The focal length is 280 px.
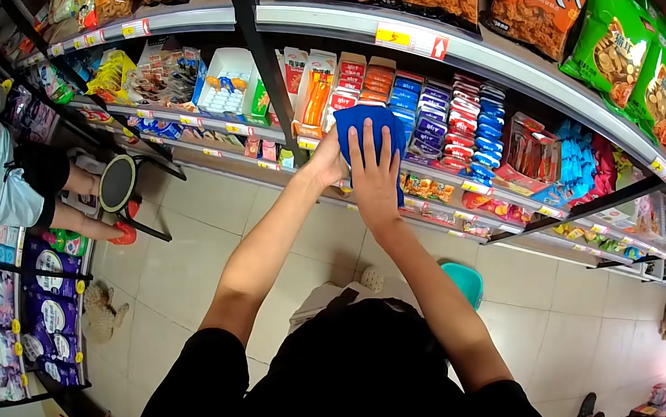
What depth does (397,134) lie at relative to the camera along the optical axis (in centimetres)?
45.8

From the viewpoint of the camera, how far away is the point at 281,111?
60.4 cm

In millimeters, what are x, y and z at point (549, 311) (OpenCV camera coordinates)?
(1324, 648, 1255)

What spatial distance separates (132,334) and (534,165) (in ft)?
7.08

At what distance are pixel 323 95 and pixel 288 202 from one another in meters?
0.41

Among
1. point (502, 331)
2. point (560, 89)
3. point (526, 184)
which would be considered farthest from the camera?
point (502, 331)

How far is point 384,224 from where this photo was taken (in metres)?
0.40

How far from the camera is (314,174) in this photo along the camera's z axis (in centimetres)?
42.3

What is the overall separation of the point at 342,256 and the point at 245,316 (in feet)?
3.55

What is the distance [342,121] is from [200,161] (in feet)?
4.31

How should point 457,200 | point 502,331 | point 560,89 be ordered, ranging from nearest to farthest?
point 560,89
point 457,200
point 502,331

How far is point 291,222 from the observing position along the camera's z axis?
1.294 feet

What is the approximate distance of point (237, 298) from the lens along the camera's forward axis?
309mm

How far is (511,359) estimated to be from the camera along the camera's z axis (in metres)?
1.11

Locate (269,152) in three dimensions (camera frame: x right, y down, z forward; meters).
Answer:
(-0.229, -0.197, 0.968)

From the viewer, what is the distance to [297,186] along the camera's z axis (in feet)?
1.35

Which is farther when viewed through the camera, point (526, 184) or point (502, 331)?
point (502, 331)

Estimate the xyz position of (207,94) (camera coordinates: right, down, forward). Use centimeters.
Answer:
(-38.9, -34.4, 74.3)

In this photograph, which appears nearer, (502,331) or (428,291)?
(428,291)

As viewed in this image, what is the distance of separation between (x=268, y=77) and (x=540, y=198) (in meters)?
0.76

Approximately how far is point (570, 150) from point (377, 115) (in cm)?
55.9

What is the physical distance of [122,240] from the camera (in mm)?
1383

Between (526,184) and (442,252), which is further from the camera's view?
(442,252)
